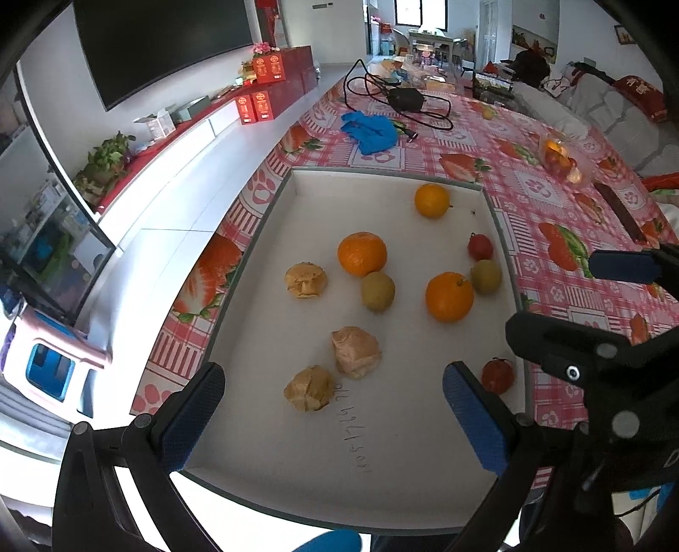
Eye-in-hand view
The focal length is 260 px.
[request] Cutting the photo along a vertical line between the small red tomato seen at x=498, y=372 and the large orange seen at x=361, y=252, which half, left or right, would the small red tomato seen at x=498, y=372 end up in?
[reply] right
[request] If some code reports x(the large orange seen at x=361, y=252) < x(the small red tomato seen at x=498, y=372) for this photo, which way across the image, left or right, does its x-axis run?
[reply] right
